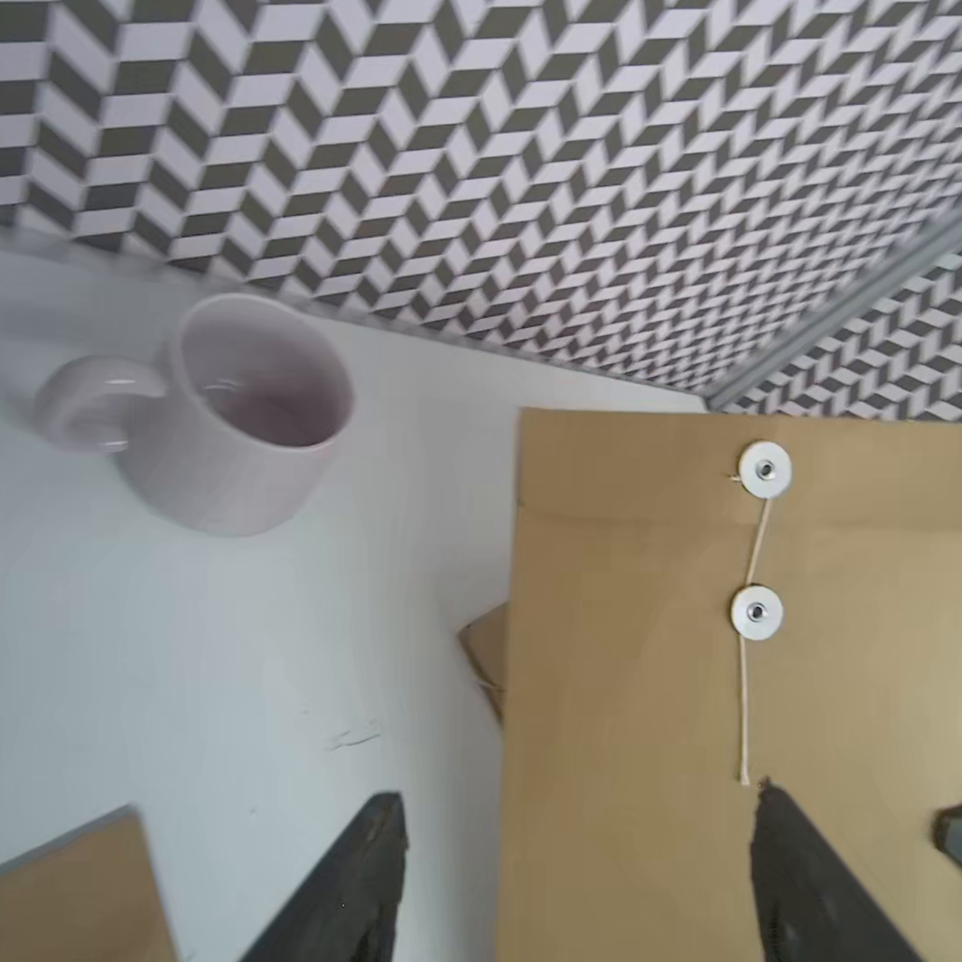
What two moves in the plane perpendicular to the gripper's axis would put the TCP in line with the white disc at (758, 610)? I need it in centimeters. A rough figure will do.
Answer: 9 centimeters to the right; 8 centimeters down.
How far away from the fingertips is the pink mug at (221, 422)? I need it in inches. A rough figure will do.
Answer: 10 inches.
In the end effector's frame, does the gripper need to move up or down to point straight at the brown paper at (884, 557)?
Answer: Down.
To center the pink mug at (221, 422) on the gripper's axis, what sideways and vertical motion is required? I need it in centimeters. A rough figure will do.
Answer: 16 centimeters to the left; 3 centimeters down.
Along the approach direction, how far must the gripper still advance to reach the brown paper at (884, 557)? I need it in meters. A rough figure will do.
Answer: 0.15 meters.
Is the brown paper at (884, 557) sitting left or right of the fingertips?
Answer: Right.
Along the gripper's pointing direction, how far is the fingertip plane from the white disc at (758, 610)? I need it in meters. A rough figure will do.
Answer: 0.14 meters.
